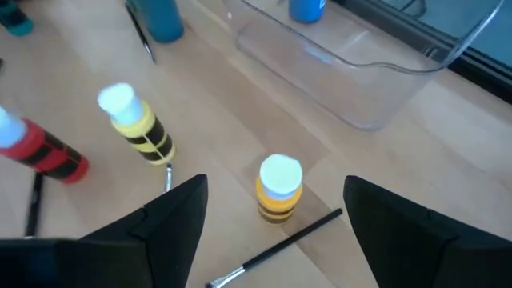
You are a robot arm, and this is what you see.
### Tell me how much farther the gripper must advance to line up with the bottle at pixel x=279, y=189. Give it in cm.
4.2 cm

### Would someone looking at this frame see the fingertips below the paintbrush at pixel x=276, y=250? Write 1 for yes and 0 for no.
0

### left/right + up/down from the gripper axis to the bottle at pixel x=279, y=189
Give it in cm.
0.4 cm right / 2.7 cm down

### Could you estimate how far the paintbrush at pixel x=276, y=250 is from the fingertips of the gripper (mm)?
144 mm

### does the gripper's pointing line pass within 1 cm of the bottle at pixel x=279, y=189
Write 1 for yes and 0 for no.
0

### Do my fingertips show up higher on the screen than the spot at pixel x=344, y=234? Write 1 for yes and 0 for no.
1

